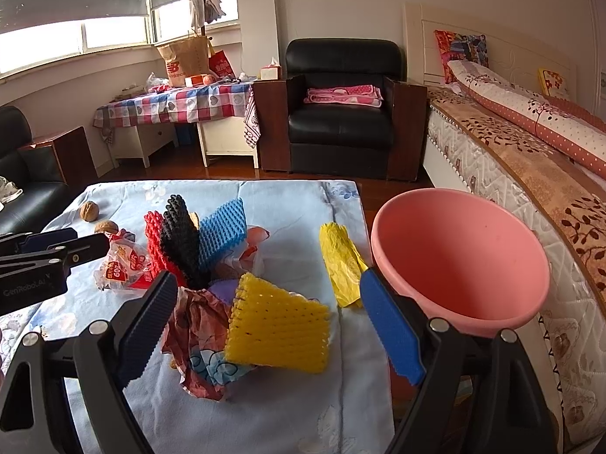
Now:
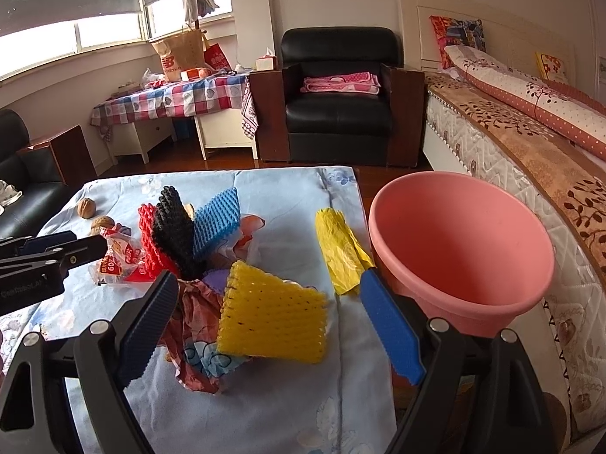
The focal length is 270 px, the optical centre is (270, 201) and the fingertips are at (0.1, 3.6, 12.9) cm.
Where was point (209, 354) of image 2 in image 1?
[216, 362]
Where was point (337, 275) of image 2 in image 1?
[340, 288]
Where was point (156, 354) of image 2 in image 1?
[158, 358]
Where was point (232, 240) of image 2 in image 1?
[238, 251]
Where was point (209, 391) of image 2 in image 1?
[214, 398]
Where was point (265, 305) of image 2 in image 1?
[272, 316]
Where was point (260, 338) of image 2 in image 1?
[266, 348]
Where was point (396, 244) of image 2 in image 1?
[397, 259]
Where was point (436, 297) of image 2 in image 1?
[434, 309]
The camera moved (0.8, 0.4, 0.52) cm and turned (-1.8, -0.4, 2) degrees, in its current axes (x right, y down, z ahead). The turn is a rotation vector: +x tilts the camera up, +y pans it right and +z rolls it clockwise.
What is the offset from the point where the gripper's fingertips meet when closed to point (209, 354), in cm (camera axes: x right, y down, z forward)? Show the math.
Match in image 1: (216, 362)
Lens distortion: too large to triangulate
Estimated depth: about 14.7 cm
Right of the camera: about -3.8 cm
Down from the camera: about 9.6 cm
Offset = (right, down, depth) - fingertips = (-3.8, 9.6, 14.7) - (0.1, 3.6, 12.9) = (-3.9, 6.0, 1.8) cm
Between the fingers? no
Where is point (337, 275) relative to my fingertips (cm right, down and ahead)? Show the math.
Match in image 1: (340, 288)
Lens distortion: small
Corrected for the turn = (340, 288) rotated by (1.8, 0.4, -2) degrees = (344, 276)
Shift in x = 344 - 337 = 7 px, too small to triangulate
Estimated depth: about 21.3 cm
Right of the camera: about 5.6 cm
Down from the camera: about 6.1 cm
Offset = (right, down, depth) - fingertips = (5.6, 6.1, 21.3) - (0.1, 3.6, 12.9) = (5.5, 2.5, 8.4) cm
Between the fingers? no
